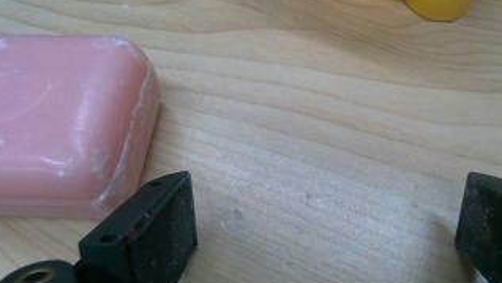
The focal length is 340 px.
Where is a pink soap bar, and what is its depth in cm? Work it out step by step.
Position in the image: (62, 90)
Edge pixels: (59, 215), (62, 36)
Span in pixels = √((62 - 59)² + (215 - 36)²) = 179 px
Actual span ≈ 5.3 cm
Distance = focal length × actual span / span in pixels = 340 × 5.3 / 179 = 10.1 cm
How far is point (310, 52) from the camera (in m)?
0.137
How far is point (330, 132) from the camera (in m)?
0.119
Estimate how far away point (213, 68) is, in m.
0.133
